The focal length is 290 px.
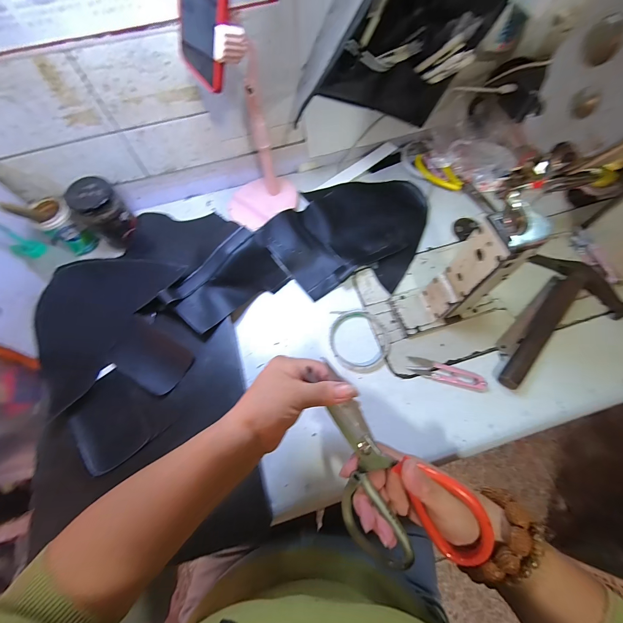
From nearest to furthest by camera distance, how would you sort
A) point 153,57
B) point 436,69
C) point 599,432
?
1. point 153,57
2. point 436,69
3. point 599,432

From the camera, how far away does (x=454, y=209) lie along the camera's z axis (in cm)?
50.4

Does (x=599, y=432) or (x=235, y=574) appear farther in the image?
(x=599, y=432)

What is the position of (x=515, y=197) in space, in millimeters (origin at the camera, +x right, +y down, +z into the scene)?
(173, -97, 249)

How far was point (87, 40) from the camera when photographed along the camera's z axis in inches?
13.34

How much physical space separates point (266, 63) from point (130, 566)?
1.859 ft

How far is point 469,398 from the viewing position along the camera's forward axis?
1.277 feet

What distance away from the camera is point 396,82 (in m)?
0.45

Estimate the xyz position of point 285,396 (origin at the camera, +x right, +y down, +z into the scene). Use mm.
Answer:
(-22, 71, 247)

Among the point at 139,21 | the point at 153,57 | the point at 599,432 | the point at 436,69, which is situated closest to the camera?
the point at 139,21

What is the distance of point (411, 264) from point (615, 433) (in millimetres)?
1156

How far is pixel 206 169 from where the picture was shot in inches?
20.40

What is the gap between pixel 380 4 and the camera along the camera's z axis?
0.37m

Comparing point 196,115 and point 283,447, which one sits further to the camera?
point 196,115

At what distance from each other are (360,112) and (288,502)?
0.60 meters

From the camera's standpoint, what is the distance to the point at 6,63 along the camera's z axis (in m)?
0.34

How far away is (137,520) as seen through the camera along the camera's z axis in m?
0.23

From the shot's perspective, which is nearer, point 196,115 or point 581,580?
point 581,580

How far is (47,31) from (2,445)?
0.48m

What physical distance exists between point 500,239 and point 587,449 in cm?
118.9

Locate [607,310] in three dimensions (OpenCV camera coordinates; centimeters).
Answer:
(43.3, -0.1, 43.1)

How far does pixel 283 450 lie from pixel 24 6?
1.835 ft

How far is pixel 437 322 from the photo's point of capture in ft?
1.39
